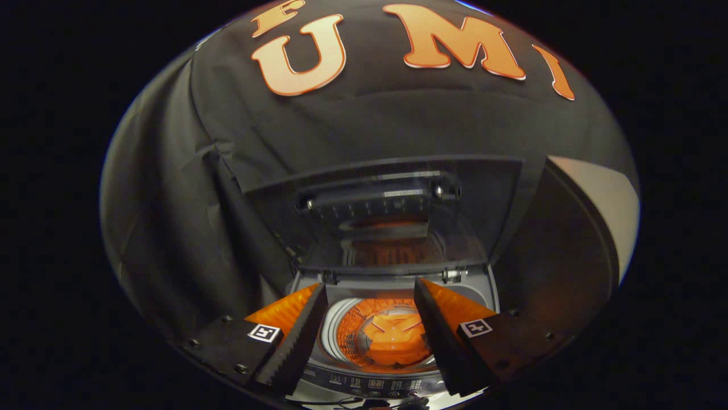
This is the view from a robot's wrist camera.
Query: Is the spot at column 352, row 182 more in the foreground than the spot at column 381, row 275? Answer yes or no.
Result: Yes
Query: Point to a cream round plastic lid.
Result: Can't see any cream round plastic lid
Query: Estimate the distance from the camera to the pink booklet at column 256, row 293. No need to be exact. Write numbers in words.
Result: No pink booklet in this image
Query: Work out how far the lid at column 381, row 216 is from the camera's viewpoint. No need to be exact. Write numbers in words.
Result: Twenty-two centimetres
